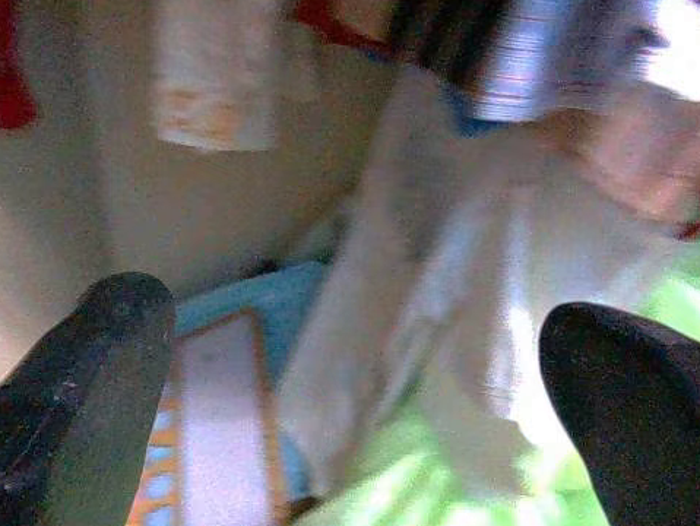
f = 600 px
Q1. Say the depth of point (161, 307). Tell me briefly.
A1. I'd estimate 9.3 cm.

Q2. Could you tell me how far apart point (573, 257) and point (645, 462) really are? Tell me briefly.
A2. About 24.4 cm apart.

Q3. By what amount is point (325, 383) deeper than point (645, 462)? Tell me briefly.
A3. Around 49.8 cm, I think.

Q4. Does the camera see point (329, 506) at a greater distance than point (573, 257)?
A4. yes

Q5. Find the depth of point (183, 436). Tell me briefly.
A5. Roughly 61.1 cm.

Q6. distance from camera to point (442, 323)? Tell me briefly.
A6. It's roughly 38.8 cm from the lens.

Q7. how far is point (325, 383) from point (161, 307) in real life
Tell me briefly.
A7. They're about 49.5 cm apart.

